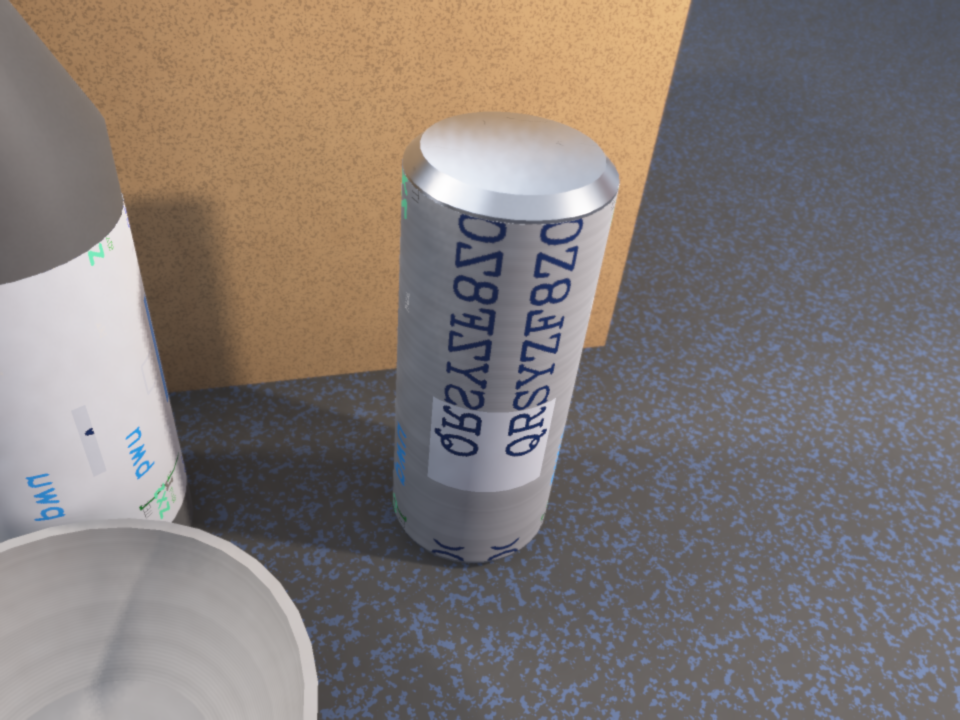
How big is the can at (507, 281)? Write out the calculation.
True size ≈ 13.7 cm
Endpoints: (500, 558), (512, 112)
Apparent size = √((512 - 500)² + (558 - 112)²) = 446 px
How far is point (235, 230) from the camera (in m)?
0.266
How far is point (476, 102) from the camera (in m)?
0.259
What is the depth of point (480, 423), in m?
0.209
